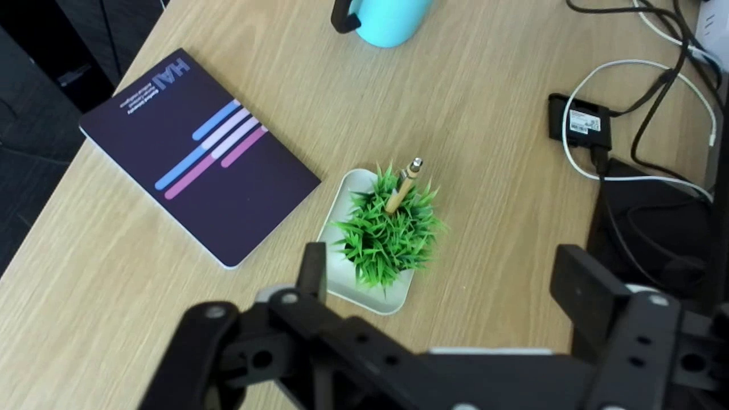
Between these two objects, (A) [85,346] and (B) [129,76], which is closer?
(A) [85,346]

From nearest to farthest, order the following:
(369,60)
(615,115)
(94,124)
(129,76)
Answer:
(94,124)
(129,76)
(369,60)
(615,115)

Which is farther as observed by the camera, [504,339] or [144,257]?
[504,339]

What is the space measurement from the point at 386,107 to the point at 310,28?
132 mm

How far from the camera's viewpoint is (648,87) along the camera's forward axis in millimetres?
606

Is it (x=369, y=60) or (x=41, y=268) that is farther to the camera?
(x=369, y=60)

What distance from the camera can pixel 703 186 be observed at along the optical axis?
1.930ft

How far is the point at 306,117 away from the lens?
47.6 cm

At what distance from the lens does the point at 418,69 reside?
0.522m

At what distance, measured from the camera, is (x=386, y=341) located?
0.090 metres

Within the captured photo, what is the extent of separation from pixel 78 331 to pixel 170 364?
376mm

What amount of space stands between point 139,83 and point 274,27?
0.163 m

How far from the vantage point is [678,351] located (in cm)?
9.2

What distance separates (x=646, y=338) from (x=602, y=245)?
48.0 cm

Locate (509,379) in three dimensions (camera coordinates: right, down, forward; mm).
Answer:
(30, 36, 87)

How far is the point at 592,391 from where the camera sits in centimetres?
7.4

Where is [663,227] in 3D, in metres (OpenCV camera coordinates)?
(0.382, 0.026, 0.534)

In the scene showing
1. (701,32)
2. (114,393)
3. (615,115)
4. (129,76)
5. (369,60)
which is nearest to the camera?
(114,393)

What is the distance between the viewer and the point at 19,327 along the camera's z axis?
1.229ft

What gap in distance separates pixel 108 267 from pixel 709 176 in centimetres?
76.1

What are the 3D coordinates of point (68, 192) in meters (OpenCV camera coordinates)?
(-0.287, -0.014, 0.405)

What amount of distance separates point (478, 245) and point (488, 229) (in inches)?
0.94

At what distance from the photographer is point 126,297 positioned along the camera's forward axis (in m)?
0.397
